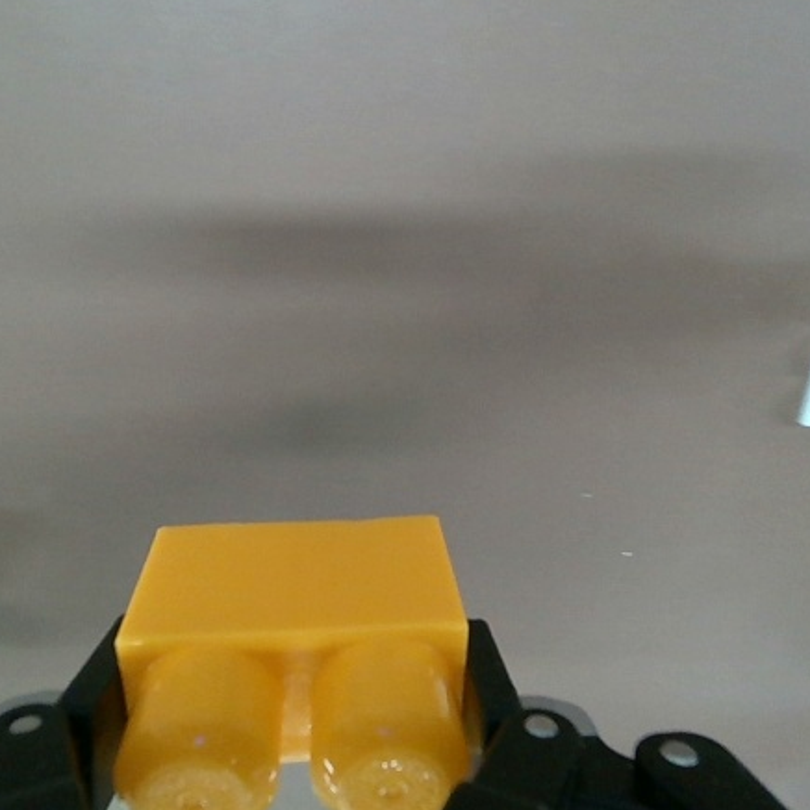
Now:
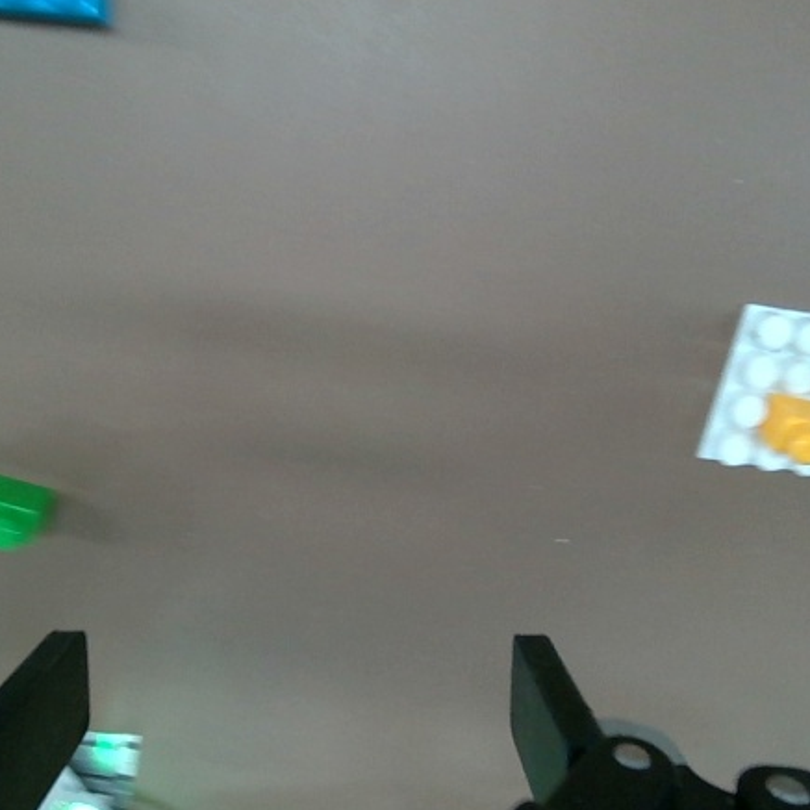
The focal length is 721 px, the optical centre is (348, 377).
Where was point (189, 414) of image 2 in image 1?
[107, 474]
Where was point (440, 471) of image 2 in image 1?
[457, 495]
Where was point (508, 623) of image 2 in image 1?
[570, 660]
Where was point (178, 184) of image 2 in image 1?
[16, 161]
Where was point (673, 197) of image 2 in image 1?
[746, 67]
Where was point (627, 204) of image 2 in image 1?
[678, 89]
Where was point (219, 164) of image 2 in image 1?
[69, 121]
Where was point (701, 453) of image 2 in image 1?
[807, 419]
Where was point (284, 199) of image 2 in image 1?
[175, 158]
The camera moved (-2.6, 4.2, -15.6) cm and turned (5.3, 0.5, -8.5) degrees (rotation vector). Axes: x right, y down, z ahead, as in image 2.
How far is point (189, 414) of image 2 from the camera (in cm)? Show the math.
In image 1: (107, 474)
Lens distortion: small
With the camera's turn undone = (107, 474) rotated by (-5.3, -0.5, 8.5) degrees = (80, 505)
Parallax in x = 80 − 189 = -109 px
Pixels from centre = 80 − 348 = -268 px
Depth = (focal length × move right − pixels from centre × move ahead) / parallax = (721 × (-2.6) − (-268) × (-15.6)) / (-109) = (-1874.6 − 4180.8) / (-109) = -6055.4 / (-109) = 55.6 cm
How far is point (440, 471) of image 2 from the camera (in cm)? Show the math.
In image 1: (457, 495)
Lens distortion: small
With the camera's turn undone = (457, 495) rotated by (-5.3, -0.5, 8.5) degrees = (429, 579)
Parallax in y = 579 − 471 = 108 px
Pixels from centre = 579 − 377 = 202 px
Depth = (focal length × move down − pixels from centre × move ahead) / parallax = (721 × 4.2 − 202 × (-15.6)) / 108 = (3028.2 − (-3151.2)) / 108 = 6179.4 / 108 = 57.2 cm
